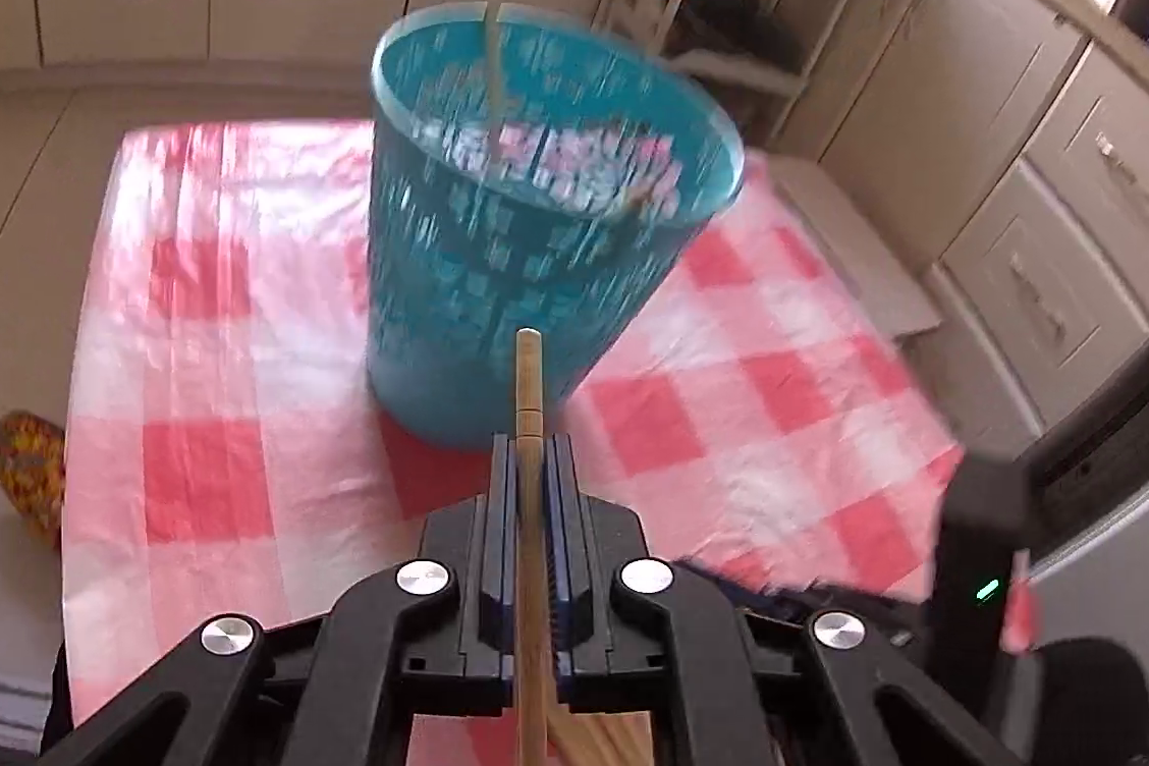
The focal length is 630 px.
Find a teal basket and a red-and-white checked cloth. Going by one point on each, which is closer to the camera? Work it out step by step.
Teal basket: at (616, 158), depth ≈ 26.9 cm
Red-and-white checked cloth: at (769, 439), depth ≈ 34.2 cm
Compare the depths: 26.9 < 34.2
Closer: teal basket
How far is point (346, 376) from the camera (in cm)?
29.5
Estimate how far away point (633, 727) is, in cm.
21.1
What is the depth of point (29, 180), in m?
0.84
